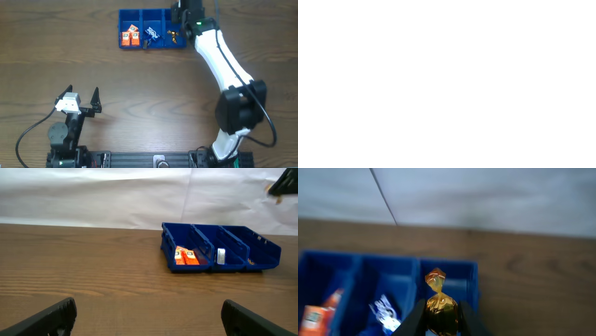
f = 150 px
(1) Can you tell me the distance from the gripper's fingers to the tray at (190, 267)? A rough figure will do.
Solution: 12 in
